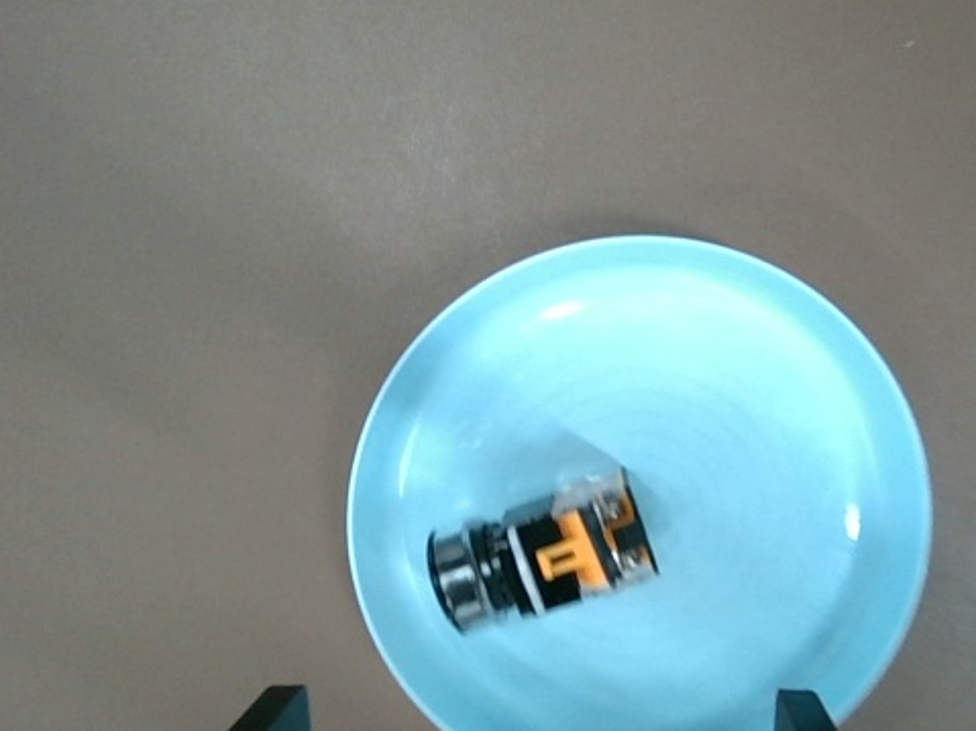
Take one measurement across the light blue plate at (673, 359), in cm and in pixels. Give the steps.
Physical size ≈ 18.6 cm
Edge pixels: (400, 683), (874, 352)
Size in pixels = sqrt((874 - 400)^2 + (683 - 352)^2) = 578 px
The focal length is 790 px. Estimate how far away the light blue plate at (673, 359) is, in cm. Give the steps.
Distance from the camera = focal length * physical size / size in pixels = 790 * 18.6 / 578 = 25.4 cm
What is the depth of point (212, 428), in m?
0.266
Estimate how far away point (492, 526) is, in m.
0.252
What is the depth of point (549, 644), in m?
0.276
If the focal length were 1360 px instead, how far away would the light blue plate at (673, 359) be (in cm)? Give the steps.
Distance from the camera = focal length * physical size / size in pixels = 1360 * 18.6 / 578 = 43.8 cm
